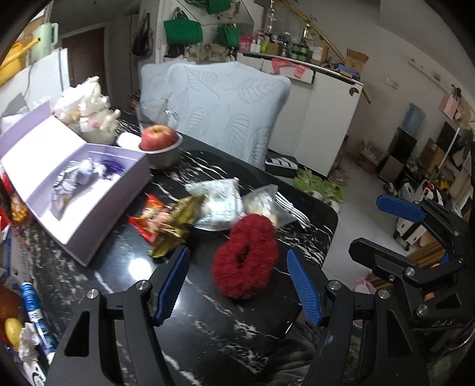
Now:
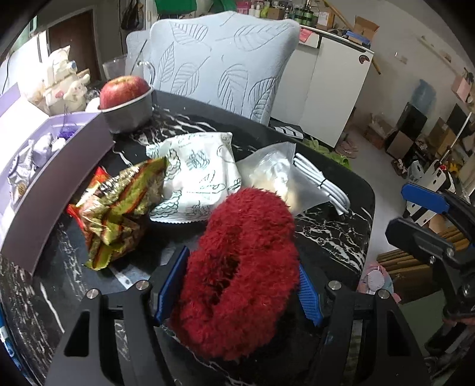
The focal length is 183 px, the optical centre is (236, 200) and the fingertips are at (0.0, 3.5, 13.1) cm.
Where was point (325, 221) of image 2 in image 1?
[295, 233]
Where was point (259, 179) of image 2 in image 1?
[255, 208]
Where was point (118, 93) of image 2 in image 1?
[158, 140]
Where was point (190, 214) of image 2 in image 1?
[217, 226]
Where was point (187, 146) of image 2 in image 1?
[213, 188]
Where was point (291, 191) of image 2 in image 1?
[273, 215]
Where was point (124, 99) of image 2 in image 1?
[163, 146]
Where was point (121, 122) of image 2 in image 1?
[159, 162]
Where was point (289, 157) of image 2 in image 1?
[272, 195]
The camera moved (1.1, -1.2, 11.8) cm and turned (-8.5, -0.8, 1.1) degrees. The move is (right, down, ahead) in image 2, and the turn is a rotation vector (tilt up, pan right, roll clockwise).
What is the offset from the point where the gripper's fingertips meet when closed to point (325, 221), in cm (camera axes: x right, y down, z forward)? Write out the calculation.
Match in image 1: (295, 233)
Lens distortion: too large to triangulate
Depth by eye ≈ 16.7 cm
Right of the camera ≈ 8.9 cm
Down from the camera ≈ 2.1 cm
Offset = (right, down, depth) - fingertips = (8.9, 2.1, 16.7) - (0.0, 3.5, 13.1) = (8.9, -1.4, 3.6) cm
Between the fingers? no
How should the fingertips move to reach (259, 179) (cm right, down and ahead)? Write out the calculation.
Match in image 1: (255, 208)
Lens distortion: small
Without the rotation = (255, 208) rotated by (8.5, 0.8, -1.1) degrees = (258, 180)
Shift in x = 258 - 259 = -1 px, too small to triangulate
Depth by eye ≈ 15.5 cm
Right of the camera = (x - centre x) * depth / focal length = (259 - 236) * 15.5 / 183 = 1.9 cm
Down from the camera = (y - centre y) * depth / focal length = (179 - 200) * 15.5 / 183 = -1.8 cm
Offset = (right, down, depth) - fingertips = (1.9, -1.8, 15.5) - (0.0, 3.5, 13.1) = (1.9, -5.3, 2.4) cm
Between the fingers? no
